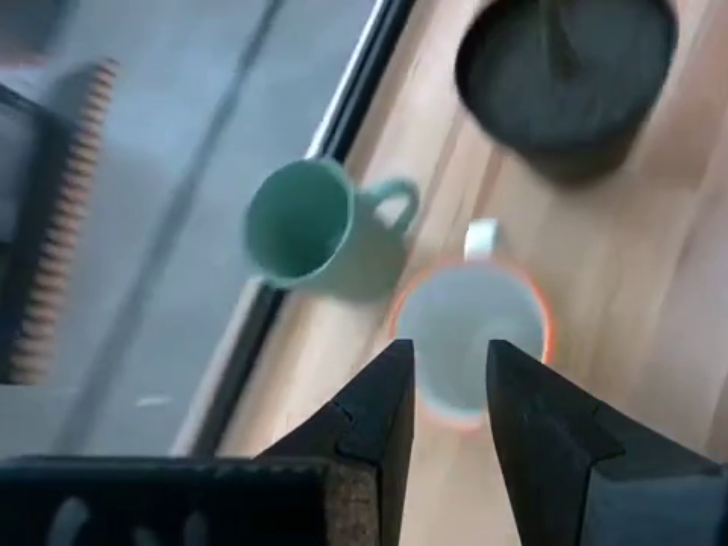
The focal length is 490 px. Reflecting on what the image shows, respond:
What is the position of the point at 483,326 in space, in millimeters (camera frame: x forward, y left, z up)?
(263, -65, -29)

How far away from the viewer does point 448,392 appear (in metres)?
0.252

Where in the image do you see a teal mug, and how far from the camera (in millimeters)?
(302,225), 370 millimeters

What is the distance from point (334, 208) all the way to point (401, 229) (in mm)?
52

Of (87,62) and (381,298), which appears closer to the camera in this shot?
(381,298)

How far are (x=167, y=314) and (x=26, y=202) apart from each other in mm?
1224

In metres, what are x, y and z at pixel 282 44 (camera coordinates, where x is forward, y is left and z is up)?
(1.932, 0.308, 0.880)

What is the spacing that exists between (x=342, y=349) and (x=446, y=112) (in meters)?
0.214

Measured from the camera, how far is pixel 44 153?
2.530 m

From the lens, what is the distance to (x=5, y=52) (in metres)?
2.957

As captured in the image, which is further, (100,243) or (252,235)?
(100,243)

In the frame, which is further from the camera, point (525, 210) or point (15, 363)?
point (15, 363)

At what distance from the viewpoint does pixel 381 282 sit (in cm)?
36.1

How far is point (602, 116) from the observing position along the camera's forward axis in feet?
0.845

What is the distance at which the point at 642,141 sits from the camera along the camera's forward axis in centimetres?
32.4

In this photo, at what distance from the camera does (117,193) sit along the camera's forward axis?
2.175 m

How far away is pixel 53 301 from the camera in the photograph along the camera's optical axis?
217.9 centimetres

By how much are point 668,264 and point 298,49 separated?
6.054ft
